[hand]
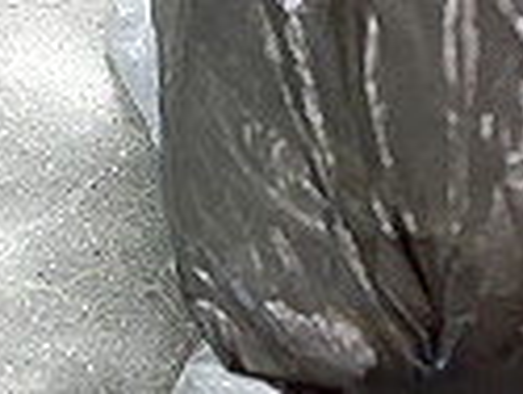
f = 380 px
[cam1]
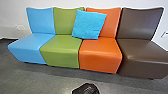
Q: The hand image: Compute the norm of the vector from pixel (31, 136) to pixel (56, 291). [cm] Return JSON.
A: {"answer_cm": 10.6}
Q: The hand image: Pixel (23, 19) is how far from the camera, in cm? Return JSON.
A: {"answer_cm": 24.6}
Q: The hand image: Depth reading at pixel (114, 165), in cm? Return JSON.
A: {"answer_cm": 28.3}
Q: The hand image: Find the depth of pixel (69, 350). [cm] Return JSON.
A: {"answer_cm": 25.7}
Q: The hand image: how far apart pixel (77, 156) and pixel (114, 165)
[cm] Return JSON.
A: {"answer_cm": 2.7}
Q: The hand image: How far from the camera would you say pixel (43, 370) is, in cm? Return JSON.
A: {"answer_cm": 24.8}
